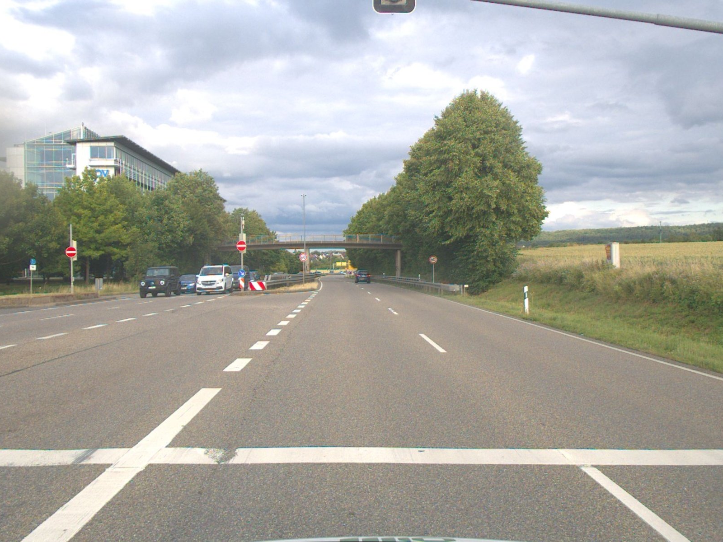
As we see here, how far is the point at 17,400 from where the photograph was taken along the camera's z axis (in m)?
8.69

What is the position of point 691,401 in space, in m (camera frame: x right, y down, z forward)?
(3.96, 1.50, 8.79)

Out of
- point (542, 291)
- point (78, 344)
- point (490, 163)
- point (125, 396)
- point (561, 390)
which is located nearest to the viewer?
point (125, 396)

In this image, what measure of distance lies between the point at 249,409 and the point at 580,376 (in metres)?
5.25

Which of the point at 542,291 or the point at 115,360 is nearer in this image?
the point at 115,360

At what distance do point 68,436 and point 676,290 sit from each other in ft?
68.5

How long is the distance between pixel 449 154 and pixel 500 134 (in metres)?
4.79

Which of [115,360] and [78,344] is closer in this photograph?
[115,360]

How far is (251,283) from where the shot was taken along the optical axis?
47.1 meters

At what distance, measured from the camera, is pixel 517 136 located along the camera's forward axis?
53.2 m

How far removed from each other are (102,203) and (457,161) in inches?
1794

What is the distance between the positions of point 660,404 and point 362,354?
5893mm

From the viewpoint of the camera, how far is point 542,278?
39.4 meters

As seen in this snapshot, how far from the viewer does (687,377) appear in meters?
10.6

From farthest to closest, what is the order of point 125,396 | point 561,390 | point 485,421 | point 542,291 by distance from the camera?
point 542,291 → point 561,390 → point 125,396 → point 485,421

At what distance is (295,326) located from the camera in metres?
19.9

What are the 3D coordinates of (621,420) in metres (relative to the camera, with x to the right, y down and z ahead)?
(2.71, 1.49, 7.62)

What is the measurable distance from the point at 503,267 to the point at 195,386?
40.9m

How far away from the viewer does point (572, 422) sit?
7.48 m

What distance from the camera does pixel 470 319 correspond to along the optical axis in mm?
22984

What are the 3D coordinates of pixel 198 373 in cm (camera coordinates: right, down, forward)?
(-242, 144, 1079)

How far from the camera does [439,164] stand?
1939 inches
